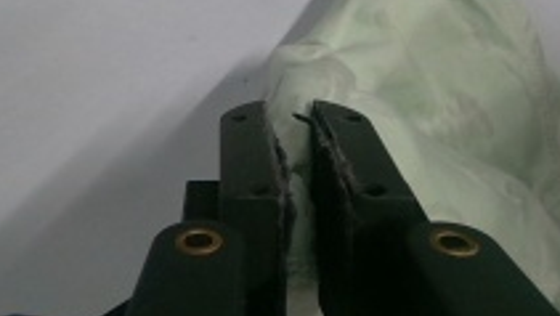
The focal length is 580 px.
Let me know the depth of the spot at pixel 102,11. Use a full sentence.
Answer: Looking through the camera, the spot at pixel 102,11 is about 0.158m away.
Report the depth value at the spot at pixel 152,17. Use a full sentence.
Answer: The spot at pixel 152,17 lies at roughly 0.165m from the camera.
Which is closest to the camera between the spot at pixel 248,62 and the spot at pixel 27,269? Use a full sentence.
Answer: From the camera's viewpoint, the closer of the spot at pixel 248,62 and the spot at pixel 27,269 is the spot at pixel 27,269.
depth of the spot at pixel 489,30
Use a full sentence.
Answer: Along the camera's viewing axis, the spot at pixel 489,30 is 0.197m out.
